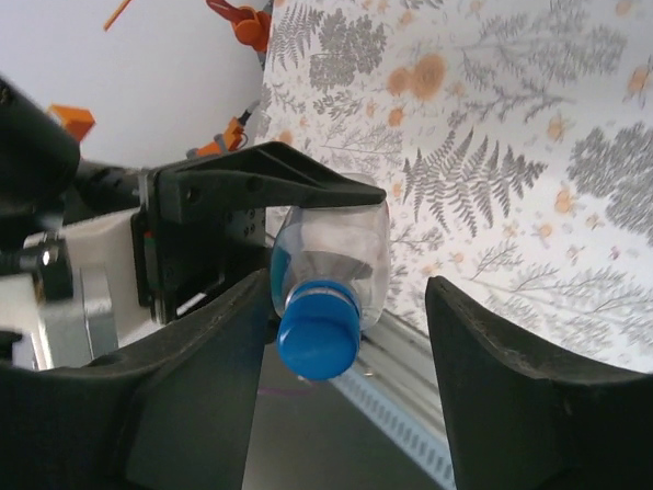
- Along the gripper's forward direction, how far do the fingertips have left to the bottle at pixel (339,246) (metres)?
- Approx. 0.037 metres.
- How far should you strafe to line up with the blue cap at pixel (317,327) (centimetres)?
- 1.1 centimetres to the left.
